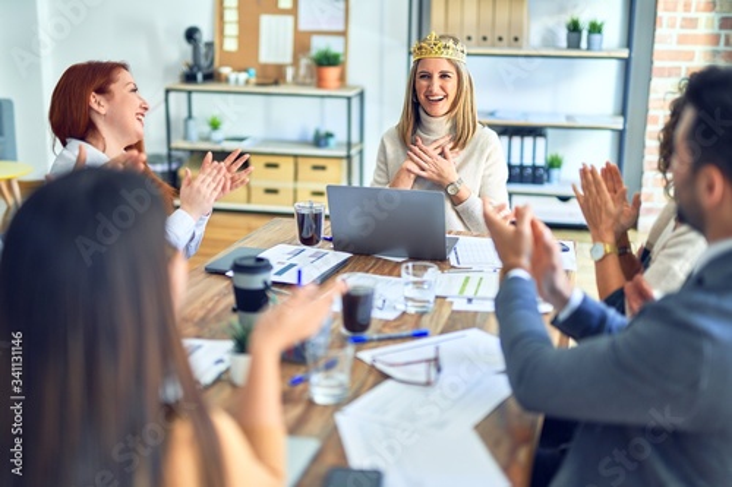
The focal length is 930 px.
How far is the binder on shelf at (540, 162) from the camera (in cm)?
499.2
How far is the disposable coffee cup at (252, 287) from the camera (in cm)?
174.8
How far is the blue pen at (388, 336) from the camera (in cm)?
178.5
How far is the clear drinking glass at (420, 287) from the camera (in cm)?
196.1
